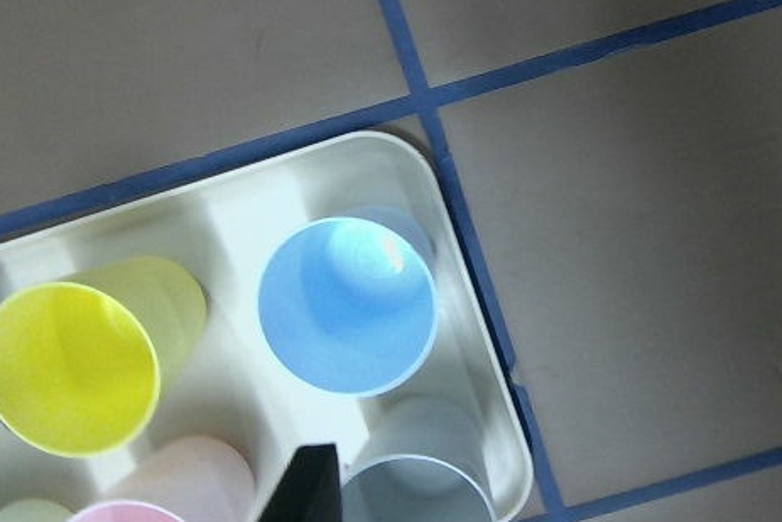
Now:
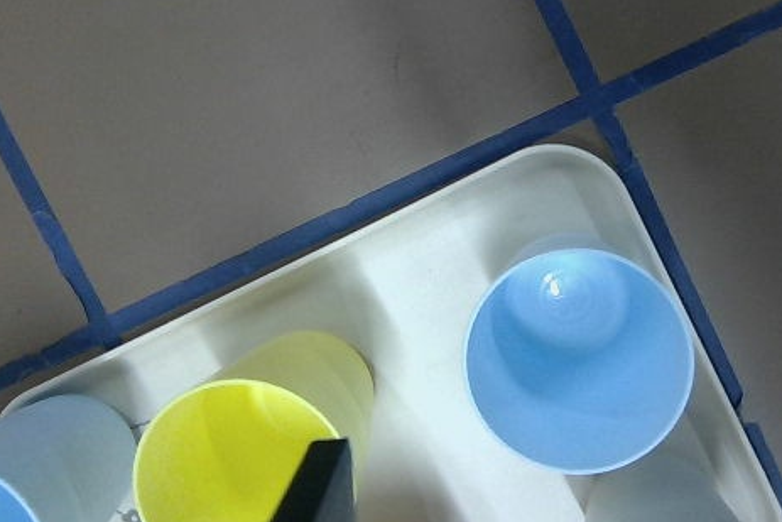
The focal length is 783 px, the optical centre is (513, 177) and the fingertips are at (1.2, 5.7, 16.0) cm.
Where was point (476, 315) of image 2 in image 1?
[272, 258]
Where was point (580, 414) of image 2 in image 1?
[358, 353]
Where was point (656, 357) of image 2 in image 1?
[423, 315]
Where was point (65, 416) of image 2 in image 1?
out of view
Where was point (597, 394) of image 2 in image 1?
[376, 339]
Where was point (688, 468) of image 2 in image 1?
[460, 415]
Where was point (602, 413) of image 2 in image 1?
[372, 353]
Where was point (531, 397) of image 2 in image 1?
[323, 335]
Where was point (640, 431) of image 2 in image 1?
[391, 370]
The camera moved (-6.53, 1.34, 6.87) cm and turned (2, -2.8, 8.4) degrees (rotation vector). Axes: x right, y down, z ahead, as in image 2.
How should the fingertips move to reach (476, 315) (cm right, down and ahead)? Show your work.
In image 1: (272, 258)
Lens distortion: small
Corrected for the turn = (272, 258) rotated by (-2, 2.8, -8.4) degrees = (328, 316)
Parallax in x = 328 - 476 = -148 px
Pixels from centre = 328 - 513 = -185 px
Depth = (focal length · move right - pixels from centre · move ahead) / parallax = (783 · (-6.53) - (-185) · 6.87) / (-148) = (-5112.99 - (-1270.95)) / (-148) = -3842.04 / (-148) = 26.0 cm
Right of the camera = (x - centre x) · depth / focal length = (476 - 513) · 26.0 / 783 = -1.2 cm
Down from the camera = (y - centre y) · depth / focal length = (315 - 177) · 26.0 / 783 = 4.6 cm
From the fingertips = (right, down, depth) - fingertips = (-1.2, 4.6, 26.0) - (1.2, 5.7, 16.0) = (-2.4, -1.1, 10.0) cm
Would the fingertips close on that exact spot? no
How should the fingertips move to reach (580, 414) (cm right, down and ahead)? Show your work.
In image 1: (358, 353)
Lens distortion: small
Corrected for the turn = (358, 353) rotated by (-2, 2.8, -8.4) degrees = (425, 398)
Parallax in x = 425 - 580 = -155 px
Pixels from centre = 425 - 513 = -88 px
Depth = (focal length · move right - pixels from centre · move ahead) / parallax = (783 · (-6.53) - (-88) · 6.87) / (-155) = (-5112.99 - (-604.56)) / (-155) = -4508.43 / (-155) = 29.1 cm
Right of the camera = (x - centre x) · depth / focal length = (580 - 513) · 29.1 / 783 = 2.5 cm
Down from the camera = (y - centre y) · depth / focal length = (414 - 177) · 29.1 / 783 = 8.8 cm
From the fingertips = (right, down, depth) - fingertips = (2.5, 8.8, 29.1) - (1.2, 5.7, 16.0) = (1.3, 3.1, 13.1) cm
Would the fingertips close on that exact spot? no
